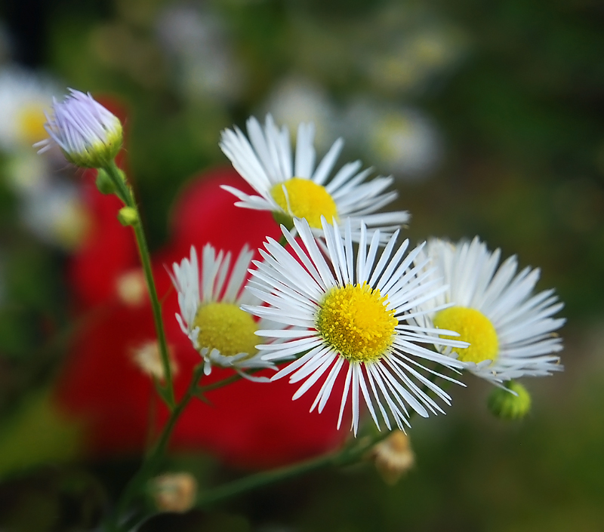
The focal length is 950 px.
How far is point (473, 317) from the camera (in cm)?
7.4
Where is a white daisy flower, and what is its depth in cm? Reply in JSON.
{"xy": [352, 322], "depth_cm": 6.9}
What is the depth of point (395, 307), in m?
0.07
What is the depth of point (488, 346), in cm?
7.3
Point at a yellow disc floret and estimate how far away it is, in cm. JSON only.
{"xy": [357, 322], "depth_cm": 6.9}
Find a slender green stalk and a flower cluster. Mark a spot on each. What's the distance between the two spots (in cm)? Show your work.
Slender green stalk: at (298, 468), depth ≈ 7.2 cm
Flower cluster: at (318, 287), depth ≈ 7.0 cm
Gap across the image ≈ 1.4 cm
Depth gap = 7.2 - 7.0 = 0.2 cm
Total distance = sqrt(gap across the image^2 + depth gap^2) = sqrt(1.4^2 + 0.2^2) = 1.4 cm
